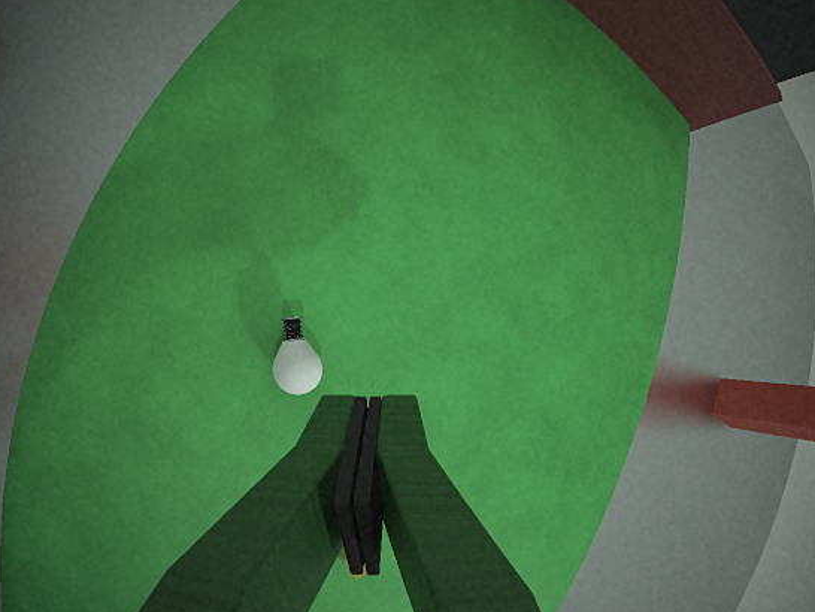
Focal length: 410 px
Q: Does the extended centerline of the gripper come within 1 inch of the bulb at [296, 360]?
A. Yes
B. No
A: B.
Q: How far is the surface at [612, 303] laterally from where the fingertips are?
A. right 8.0 inches
B. left 8.0 inches
A: A.
Q: image from the wrist: is it up or down to get on the surface at [299, 23]
A. up
B. down
A: A.
Q: The surface at [624, 360], left or right of the fingertips, and how much?
A. left 8.8 inches
B. right 8.8 inches
A: B.
Q: what's the side-to-side gap from the fingers to the surface at [299, 23]
A. right 3.2 inches
B. left 3.2 inches
A: B.
Q: What depth would a depth sensor at the camera report for the bulb at [296, 360]?
A. 9.0 inches
B. 4.9 inches
A: A.
Q: If I'm looking through this camera, how far away is the surface at [612, 303]?
A. 25.0 inches
B. 14.3 inches
C. 8.2 inches
D. 4.7 inches
A: B.
